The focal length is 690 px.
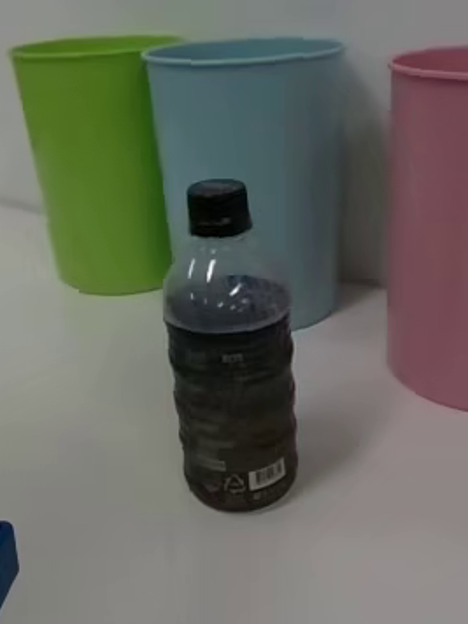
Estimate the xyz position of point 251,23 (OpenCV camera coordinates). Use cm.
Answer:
(1.6, -26.0, 63.2)

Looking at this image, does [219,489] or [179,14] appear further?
[179,14]

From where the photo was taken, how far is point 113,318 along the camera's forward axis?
2.107 feet

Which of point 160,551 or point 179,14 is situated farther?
point 179,14

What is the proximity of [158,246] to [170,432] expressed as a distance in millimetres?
251

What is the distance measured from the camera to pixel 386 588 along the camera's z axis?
34.0cm

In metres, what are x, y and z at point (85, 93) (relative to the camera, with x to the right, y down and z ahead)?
(-0.126, -0.185, 0.598)

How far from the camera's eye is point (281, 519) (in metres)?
0.390

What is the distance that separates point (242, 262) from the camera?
350 millimetres

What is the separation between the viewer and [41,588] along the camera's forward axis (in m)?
0.357

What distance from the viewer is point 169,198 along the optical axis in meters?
0.589

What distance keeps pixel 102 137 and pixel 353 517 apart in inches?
15.72

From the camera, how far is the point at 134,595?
1.145 ft

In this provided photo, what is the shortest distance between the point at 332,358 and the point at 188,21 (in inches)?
14.08

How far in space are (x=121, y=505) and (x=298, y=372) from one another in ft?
0.607

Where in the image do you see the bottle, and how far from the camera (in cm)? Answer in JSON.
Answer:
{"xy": [230, 351], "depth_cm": 34.7}

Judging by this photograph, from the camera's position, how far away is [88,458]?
455 millimetres

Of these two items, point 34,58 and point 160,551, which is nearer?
point 160,551
